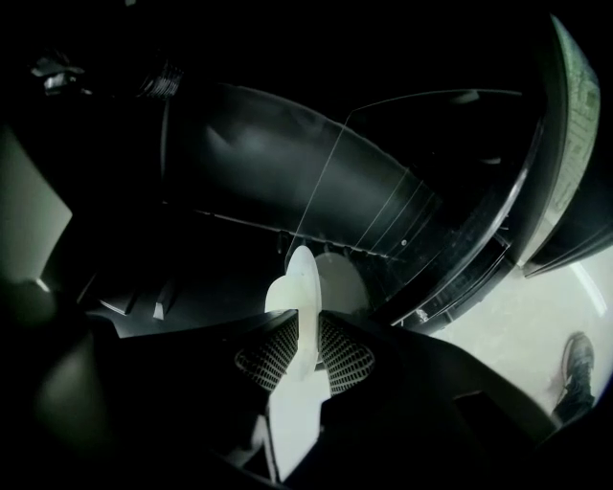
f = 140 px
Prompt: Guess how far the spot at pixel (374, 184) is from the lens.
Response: ~33.4 cm

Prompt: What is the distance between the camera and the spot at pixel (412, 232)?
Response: ~45.5 cm

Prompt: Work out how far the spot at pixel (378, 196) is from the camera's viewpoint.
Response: ~36.0 cm

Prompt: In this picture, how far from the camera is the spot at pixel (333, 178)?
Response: ~31.4 cm

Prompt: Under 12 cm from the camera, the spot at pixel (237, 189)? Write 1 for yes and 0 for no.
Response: 0

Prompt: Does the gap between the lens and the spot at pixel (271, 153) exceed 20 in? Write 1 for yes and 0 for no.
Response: 0

